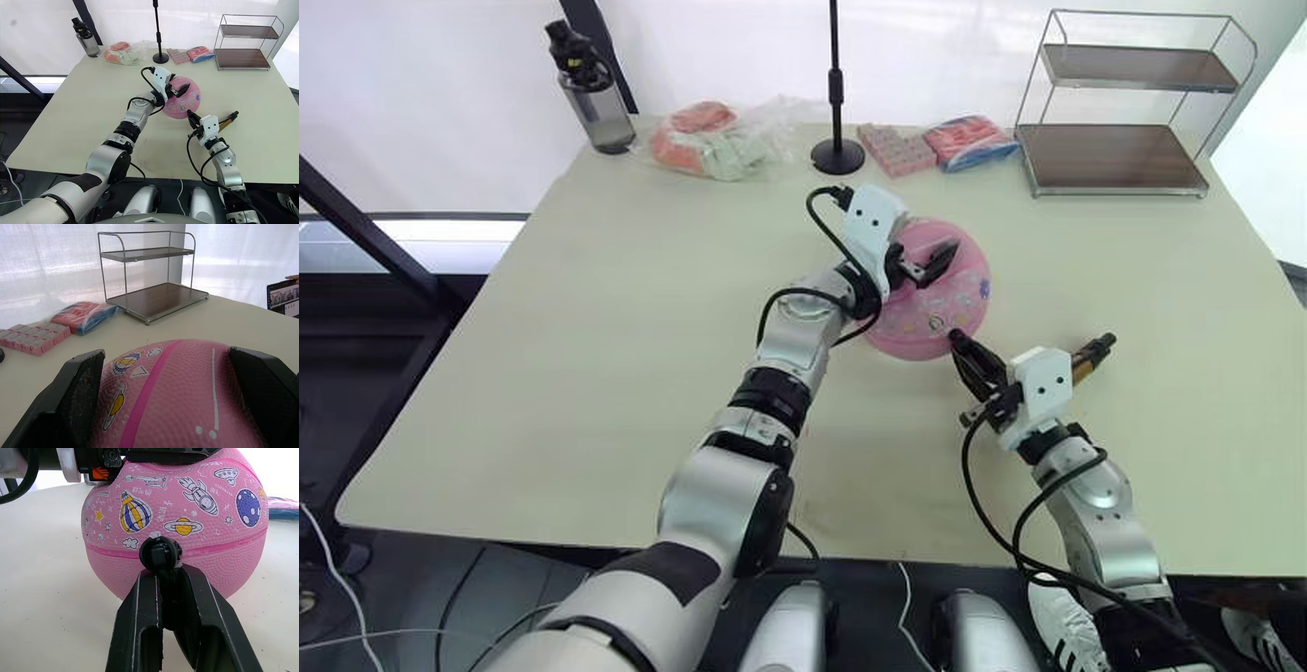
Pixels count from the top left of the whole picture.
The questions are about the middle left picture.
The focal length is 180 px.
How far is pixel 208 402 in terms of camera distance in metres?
0.071

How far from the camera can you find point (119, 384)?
8.8 centimetres

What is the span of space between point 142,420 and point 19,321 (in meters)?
0.689

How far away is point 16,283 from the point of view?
55.6 cm

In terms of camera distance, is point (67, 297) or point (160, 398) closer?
point (160, 398)

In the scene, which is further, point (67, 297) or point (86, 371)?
point (67, 297)

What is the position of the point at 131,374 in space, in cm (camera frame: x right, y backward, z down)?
(-0.9, -9.0, 1.9)

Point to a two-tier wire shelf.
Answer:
(149, 274)

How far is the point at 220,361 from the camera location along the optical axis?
0.096 m

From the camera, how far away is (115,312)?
550 millimetres

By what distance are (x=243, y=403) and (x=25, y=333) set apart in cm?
51.3

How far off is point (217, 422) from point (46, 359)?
0.398m

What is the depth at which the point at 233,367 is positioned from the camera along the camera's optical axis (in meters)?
0.095

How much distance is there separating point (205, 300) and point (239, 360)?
634 millimetres

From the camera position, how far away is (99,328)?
498 mm

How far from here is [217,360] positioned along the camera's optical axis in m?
0.095

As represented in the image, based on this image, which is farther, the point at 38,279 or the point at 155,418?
the point at 38,279

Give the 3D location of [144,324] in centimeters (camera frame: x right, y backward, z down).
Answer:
(-1.6, -51.5, -3.4)
